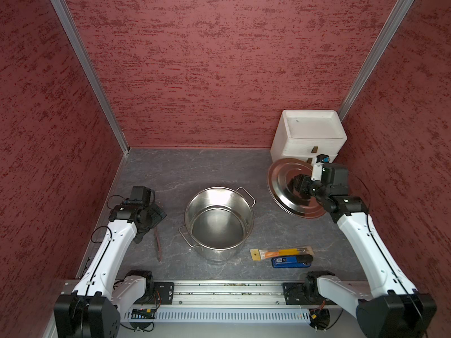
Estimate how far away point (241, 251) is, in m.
0.854
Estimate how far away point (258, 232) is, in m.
0.913
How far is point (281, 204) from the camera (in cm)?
74.6
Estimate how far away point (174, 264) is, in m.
0.822
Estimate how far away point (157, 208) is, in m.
0.761
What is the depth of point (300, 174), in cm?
71.8
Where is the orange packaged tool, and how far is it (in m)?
(257, 255), 0.835 m
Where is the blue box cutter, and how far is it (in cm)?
(296, 260), 78.7 cm
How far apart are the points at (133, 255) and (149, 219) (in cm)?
27.5
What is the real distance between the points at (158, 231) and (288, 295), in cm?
57.8
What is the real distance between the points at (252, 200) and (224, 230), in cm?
21.2
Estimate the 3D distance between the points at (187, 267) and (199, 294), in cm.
10.3
